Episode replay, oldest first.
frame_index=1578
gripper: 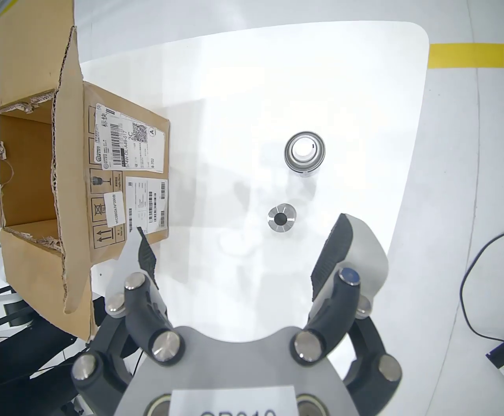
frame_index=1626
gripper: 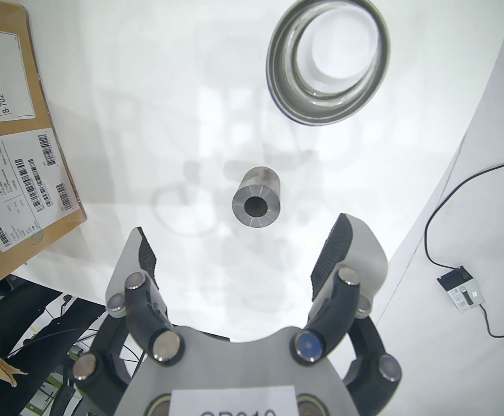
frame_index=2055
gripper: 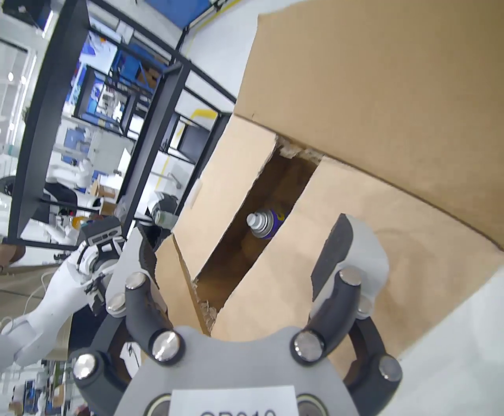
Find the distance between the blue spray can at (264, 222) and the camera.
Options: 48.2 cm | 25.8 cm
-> 25.8 cm
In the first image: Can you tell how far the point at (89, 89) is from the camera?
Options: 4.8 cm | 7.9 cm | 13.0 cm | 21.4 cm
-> 21.4 cm
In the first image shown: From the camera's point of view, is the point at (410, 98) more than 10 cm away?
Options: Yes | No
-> Yes
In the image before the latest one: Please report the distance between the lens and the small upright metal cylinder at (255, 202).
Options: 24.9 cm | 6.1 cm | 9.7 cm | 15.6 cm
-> 15.6 cm
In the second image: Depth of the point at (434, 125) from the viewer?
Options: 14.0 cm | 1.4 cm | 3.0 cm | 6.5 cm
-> 14.0 cm
